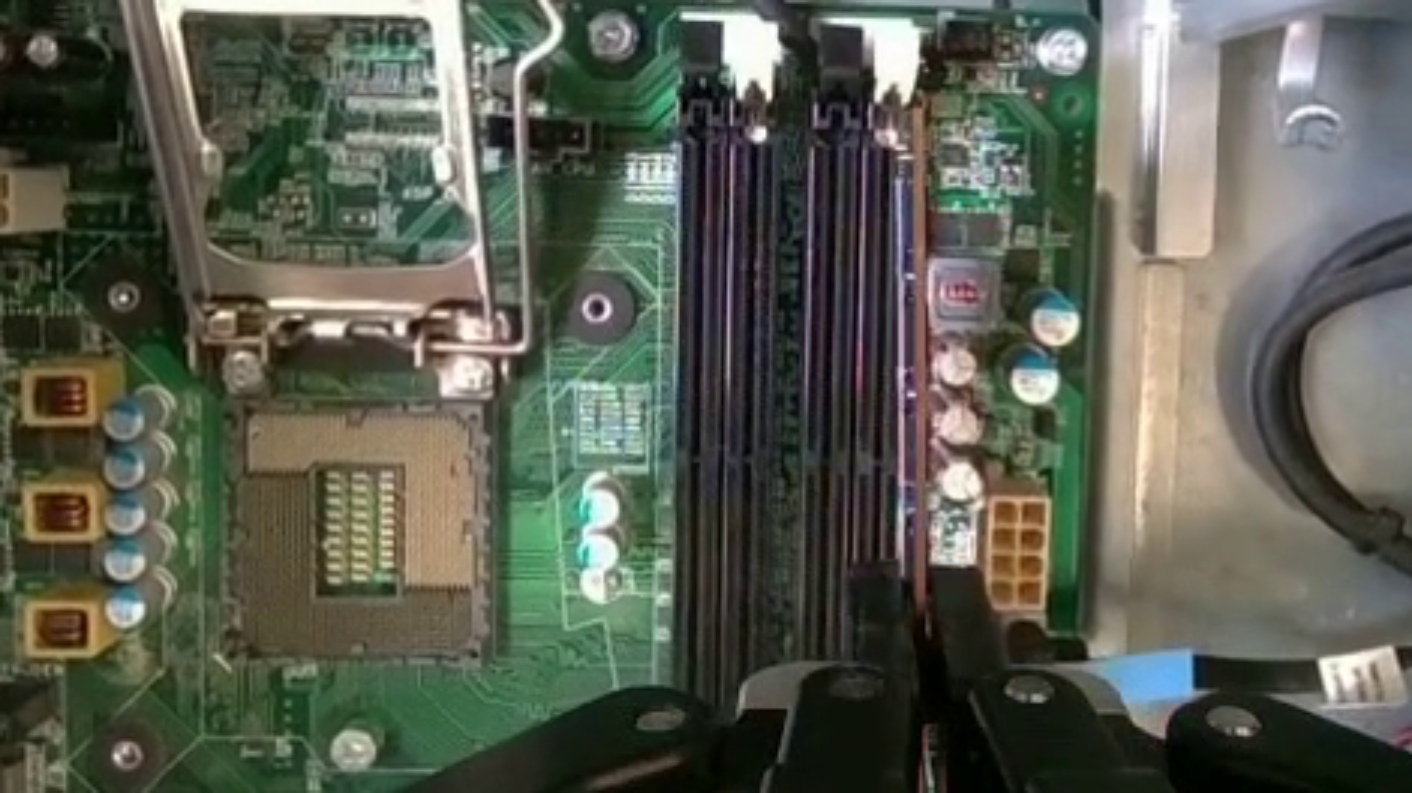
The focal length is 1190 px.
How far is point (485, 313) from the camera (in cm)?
18.4
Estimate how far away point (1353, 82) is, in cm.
20.8
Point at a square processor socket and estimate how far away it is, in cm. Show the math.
Location: (362, 500)
Edge pixels: (233, 527), (488, 532)
Span in the image = √((488 − 233)² + (532 − 527)²) = 255 px
Actual span ≈ 4.0 cm
Depth = focal length × actual span / span in the image = 1190 × 4.0 / 255 = 18.7 cm
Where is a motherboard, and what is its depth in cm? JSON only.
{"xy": [202, 599], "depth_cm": 19.1}
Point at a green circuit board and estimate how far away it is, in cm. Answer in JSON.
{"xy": [175, 749], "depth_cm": 19.2}
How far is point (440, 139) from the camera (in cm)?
18.8
